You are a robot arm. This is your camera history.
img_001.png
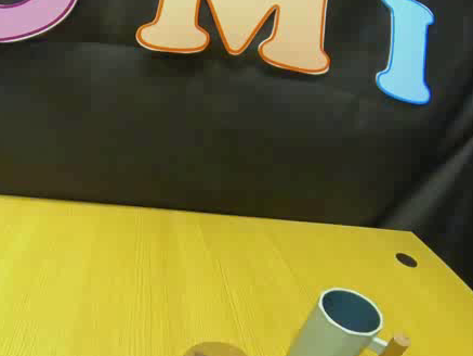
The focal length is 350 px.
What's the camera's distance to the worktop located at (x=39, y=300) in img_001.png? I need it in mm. 324 mm.
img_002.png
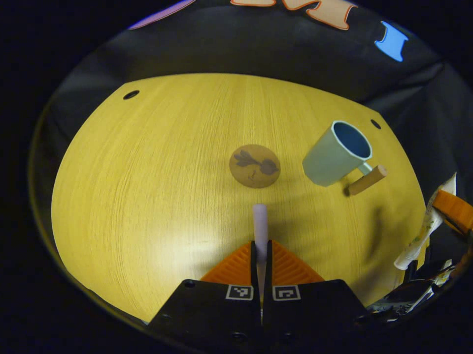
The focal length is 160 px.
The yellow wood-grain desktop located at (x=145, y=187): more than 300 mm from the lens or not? No.
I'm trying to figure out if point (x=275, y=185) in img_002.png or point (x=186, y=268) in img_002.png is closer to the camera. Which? Point (x=186, y=268) in img_002.png is the nearer one.
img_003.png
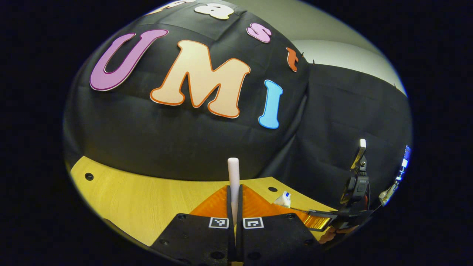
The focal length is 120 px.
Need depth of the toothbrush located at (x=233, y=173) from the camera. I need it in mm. Roughly 126 mm.
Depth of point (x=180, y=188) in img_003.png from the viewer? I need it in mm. 372 mm.
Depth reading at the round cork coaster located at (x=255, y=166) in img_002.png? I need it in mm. It's about 249 mm away.
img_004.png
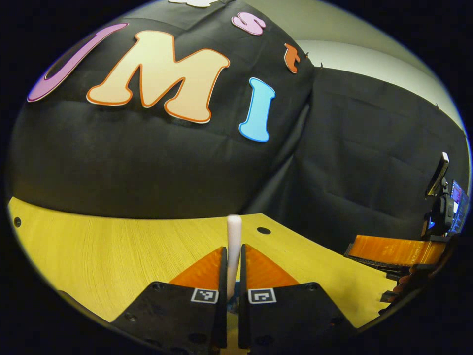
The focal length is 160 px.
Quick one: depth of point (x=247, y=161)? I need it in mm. I'd estimate 580 mm.
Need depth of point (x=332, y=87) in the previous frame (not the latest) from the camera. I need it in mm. 626 mm from the camera.
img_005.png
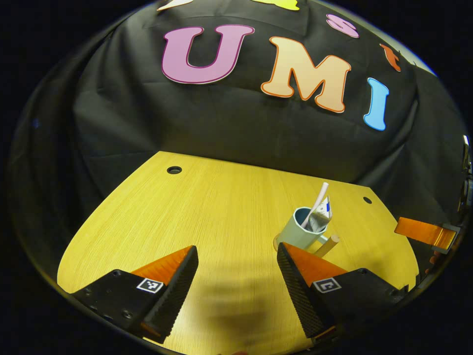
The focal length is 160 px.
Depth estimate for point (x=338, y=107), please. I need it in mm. I'd say 459 mm.
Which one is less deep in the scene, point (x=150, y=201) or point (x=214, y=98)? That's point (x=150, y=201).
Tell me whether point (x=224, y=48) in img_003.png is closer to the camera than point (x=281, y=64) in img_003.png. Yes.
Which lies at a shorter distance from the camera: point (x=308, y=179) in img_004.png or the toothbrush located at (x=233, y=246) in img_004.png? The toothbrush located at (x=233, y=246) in img_004.png, I think.
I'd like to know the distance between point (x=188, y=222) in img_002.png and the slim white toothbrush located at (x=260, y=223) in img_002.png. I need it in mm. 114 mm
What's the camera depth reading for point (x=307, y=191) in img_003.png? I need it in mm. Roughly 672 mm from the viewpoint.
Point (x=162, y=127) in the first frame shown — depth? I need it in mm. 585 mm, roughly.
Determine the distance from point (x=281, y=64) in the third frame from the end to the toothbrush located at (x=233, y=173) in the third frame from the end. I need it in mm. About 760 mm, straight-line.
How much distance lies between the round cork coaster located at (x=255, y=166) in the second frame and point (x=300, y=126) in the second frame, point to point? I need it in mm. Best guess: 174 mm.
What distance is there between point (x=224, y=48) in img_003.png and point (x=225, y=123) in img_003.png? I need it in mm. approx 382 mm
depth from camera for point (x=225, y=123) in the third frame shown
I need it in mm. Around 471 mm.
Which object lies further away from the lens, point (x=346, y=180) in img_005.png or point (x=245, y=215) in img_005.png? Probably point (x=346, y=180) in img_005.png.
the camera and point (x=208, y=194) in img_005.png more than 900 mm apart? No.
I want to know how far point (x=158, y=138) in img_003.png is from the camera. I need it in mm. 344 mm or so.
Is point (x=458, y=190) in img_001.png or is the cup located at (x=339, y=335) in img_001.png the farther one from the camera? Point (x=458, y=190) in img_001.png is further away.
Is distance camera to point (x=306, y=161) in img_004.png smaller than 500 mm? No.
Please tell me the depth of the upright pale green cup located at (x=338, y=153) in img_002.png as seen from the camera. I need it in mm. Depth: 168 mm.
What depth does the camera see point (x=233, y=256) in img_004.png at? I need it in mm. Depth: 119 mm.
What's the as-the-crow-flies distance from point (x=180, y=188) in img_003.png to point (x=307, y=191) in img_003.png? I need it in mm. The distance is about 828 mm.
